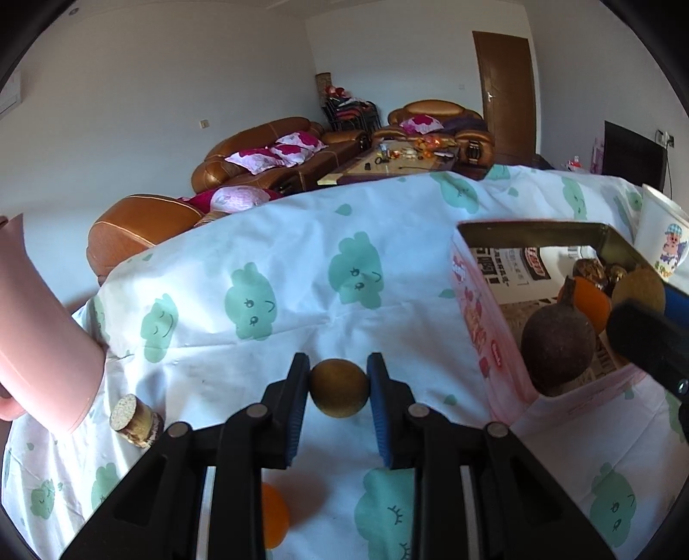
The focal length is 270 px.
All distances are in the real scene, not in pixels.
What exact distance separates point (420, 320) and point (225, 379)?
0.482 feet

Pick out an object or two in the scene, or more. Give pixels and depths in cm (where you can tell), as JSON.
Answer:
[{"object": "small round brown fruit", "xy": [339, 388], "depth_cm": 10.2}, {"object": "dark round fruit", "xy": [559, 349], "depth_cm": 9.6}, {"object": "pink jug", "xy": [39, 328]}, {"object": "tablecloth", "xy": [280, 241], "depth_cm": 21.3}]

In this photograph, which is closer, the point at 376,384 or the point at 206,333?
the point at 376,384

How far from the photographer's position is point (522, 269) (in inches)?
7.42

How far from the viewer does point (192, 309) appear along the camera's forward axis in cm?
20.8

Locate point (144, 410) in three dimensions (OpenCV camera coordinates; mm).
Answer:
(-133, 80, 133)

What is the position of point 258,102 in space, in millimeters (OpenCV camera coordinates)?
(-961, -2354, 2492)

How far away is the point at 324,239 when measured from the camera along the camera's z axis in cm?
20.7

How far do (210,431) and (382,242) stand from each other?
17.8 cm

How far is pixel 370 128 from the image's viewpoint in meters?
3.33

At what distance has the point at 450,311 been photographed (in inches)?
7.21

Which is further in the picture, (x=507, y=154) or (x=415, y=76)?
(x=507, y=154)

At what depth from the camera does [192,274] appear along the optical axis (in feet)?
0.69

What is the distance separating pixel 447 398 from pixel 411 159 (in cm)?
181.0

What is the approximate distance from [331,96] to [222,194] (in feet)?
10.72

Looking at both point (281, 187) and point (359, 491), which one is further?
point (281, 187)

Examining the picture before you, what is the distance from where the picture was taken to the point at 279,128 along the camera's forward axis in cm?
260.0

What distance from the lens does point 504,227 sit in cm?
17.9
